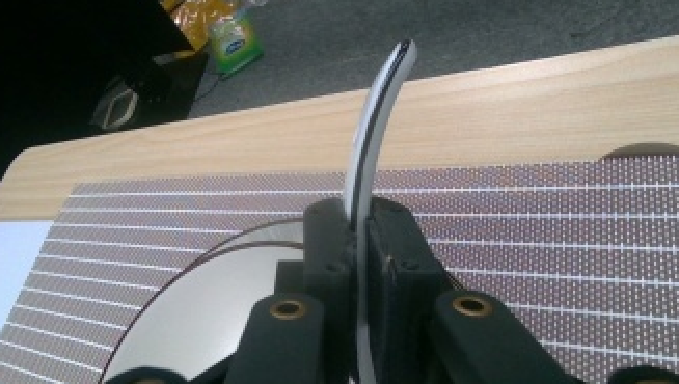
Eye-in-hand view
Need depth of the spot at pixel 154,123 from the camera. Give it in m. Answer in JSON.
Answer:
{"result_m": 1.466}
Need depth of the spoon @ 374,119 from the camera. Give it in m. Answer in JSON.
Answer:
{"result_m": 0.109}
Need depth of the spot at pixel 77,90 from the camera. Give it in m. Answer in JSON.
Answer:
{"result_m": 1.255}
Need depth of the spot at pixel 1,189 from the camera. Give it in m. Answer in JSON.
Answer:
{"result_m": 0.436}
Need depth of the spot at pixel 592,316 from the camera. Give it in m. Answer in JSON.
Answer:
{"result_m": 0.166}
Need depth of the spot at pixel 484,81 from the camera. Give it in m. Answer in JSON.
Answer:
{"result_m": 0.264}
